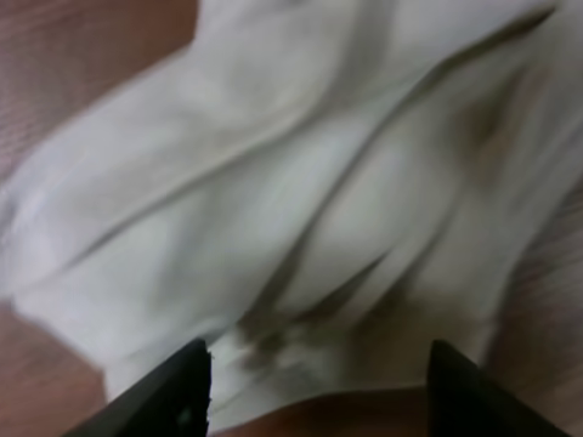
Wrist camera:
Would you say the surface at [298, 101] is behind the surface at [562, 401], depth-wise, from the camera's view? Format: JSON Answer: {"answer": false}
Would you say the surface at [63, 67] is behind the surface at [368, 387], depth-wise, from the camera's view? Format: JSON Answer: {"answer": false}
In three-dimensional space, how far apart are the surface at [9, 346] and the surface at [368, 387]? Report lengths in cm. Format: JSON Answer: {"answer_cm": 10.7}
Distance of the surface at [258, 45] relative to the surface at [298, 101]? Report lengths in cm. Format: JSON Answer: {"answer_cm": 1.8}
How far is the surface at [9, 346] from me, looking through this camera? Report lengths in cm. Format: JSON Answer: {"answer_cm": 11.7}
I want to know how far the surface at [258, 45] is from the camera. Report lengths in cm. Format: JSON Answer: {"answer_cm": 10.6}
